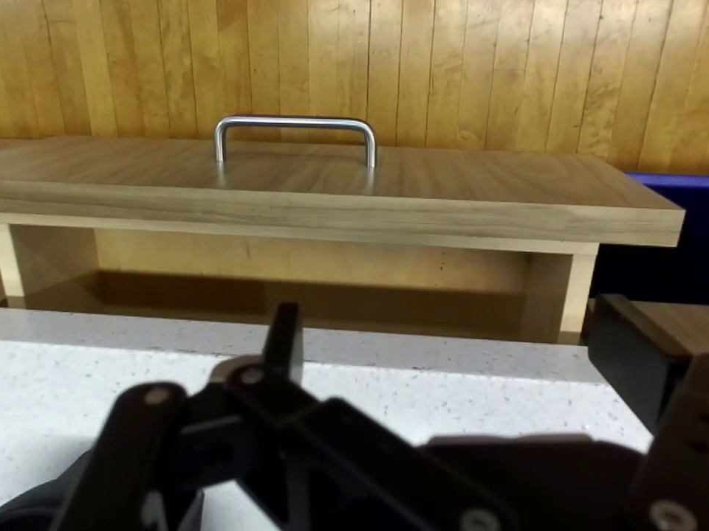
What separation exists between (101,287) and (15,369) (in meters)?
0.156

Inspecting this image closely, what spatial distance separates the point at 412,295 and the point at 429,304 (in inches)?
0.59

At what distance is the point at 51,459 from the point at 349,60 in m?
0.884

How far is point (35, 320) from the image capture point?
309mm

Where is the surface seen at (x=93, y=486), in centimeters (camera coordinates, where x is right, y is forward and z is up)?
(-4.0, 8.1, -3.4)

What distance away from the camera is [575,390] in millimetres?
265

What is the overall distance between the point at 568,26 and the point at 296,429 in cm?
106.4

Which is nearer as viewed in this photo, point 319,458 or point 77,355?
point 319,458

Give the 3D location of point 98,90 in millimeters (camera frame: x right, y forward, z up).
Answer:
(-520, 1083, 357)

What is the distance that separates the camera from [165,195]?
0.298m

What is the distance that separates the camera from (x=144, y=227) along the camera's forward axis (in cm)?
32.4

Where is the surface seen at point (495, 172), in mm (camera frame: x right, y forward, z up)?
(91, 347, 60)

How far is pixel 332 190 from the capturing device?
0.977 ft

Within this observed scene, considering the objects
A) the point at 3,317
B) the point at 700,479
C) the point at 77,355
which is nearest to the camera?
the point at 700,479

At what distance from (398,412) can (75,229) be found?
0.929 feet

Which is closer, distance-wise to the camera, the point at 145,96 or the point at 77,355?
the point at 77,355

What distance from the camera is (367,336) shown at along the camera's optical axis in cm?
30.0

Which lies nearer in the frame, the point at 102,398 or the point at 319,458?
the point at 319,458

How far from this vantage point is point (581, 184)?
12.72 inches

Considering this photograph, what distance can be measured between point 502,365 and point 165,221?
0.660ft

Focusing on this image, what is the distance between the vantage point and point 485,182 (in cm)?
32.1

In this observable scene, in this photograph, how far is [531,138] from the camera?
1.044 m

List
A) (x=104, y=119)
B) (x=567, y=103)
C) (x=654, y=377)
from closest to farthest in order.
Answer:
(x=654, y=377)
(x=567, y=103)
(x=104, y=119)
